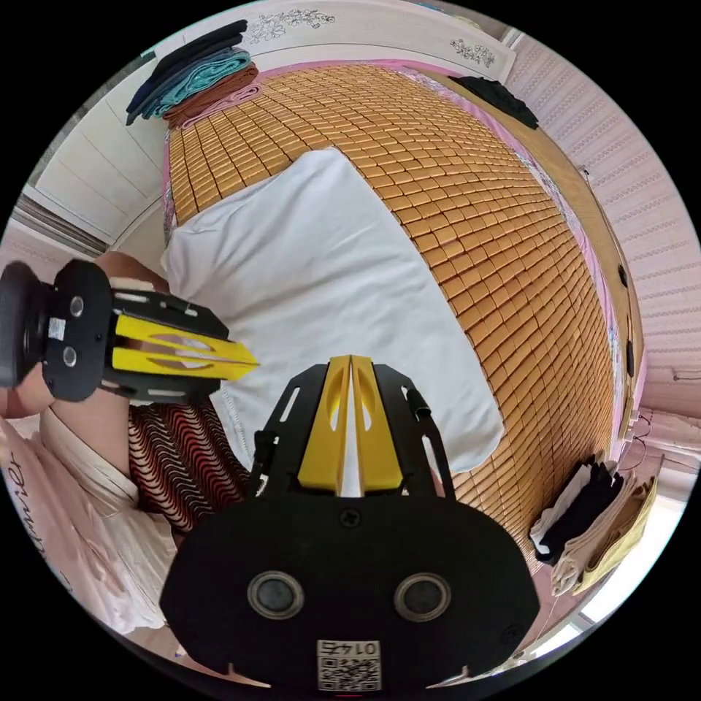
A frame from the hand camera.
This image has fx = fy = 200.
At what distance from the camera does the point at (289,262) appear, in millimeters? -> Around 231 millimeters.
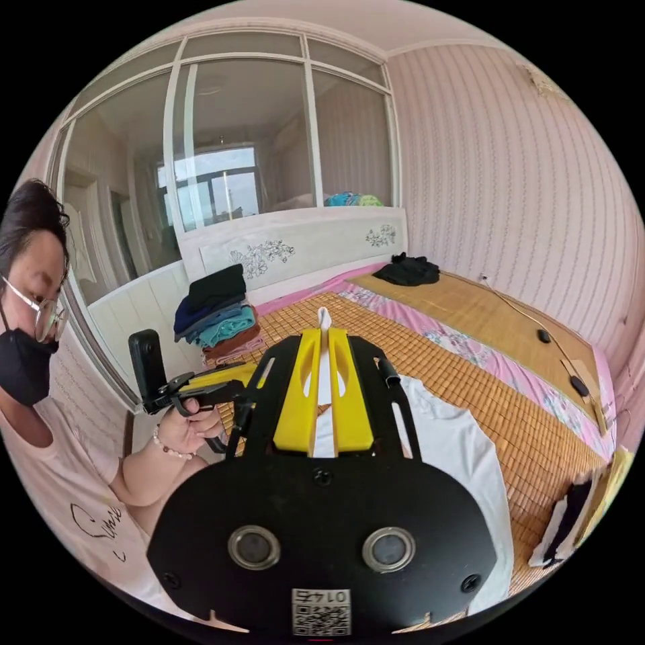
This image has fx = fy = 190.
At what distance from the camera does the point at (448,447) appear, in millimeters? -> Around 406 millimeters.
